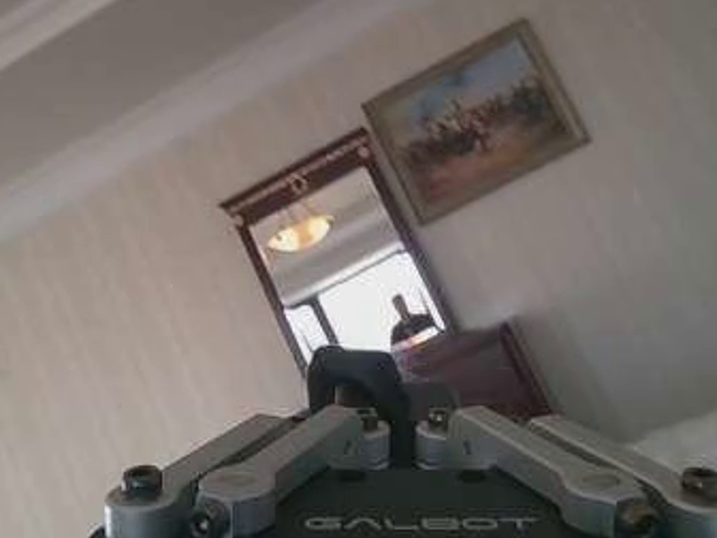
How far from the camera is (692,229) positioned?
130.27 inches

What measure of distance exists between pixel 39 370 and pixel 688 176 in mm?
3022

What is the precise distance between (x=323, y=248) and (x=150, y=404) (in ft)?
3.54

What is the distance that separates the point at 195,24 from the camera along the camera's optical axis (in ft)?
10.88

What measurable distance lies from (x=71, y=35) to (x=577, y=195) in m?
2.07

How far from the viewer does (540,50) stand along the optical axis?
3.45 m

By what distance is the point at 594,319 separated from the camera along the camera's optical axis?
3397mm

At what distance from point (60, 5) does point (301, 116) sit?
3.869 feet

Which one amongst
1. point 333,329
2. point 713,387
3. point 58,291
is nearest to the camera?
point 713,387

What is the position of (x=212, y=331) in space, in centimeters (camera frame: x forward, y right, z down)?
(377.9, -65.4, 27.8)

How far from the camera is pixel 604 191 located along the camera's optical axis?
3.39 m

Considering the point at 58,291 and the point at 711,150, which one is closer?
the point at 711,150

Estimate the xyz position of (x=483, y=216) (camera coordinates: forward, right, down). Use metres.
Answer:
(3.506, 0.523, -0.222)

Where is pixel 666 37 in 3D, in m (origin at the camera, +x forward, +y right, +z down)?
(3.338, 1.255, -0.943)

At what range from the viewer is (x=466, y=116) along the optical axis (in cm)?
352.3

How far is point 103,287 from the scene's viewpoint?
154.10 inches

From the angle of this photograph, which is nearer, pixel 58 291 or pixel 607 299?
pixel 607 299

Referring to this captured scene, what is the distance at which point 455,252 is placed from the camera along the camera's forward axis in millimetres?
3531

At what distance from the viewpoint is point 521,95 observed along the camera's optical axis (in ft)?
11.39

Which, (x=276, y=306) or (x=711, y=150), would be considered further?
(x=276, y=306)

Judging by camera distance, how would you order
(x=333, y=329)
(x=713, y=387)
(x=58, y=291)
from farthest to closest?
(x=58, y=291), (x=333, y=329), (x=713, y=387)

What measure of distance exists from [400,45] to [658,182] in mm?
1226

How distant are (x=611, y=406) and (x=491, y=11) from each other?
5.601 ft
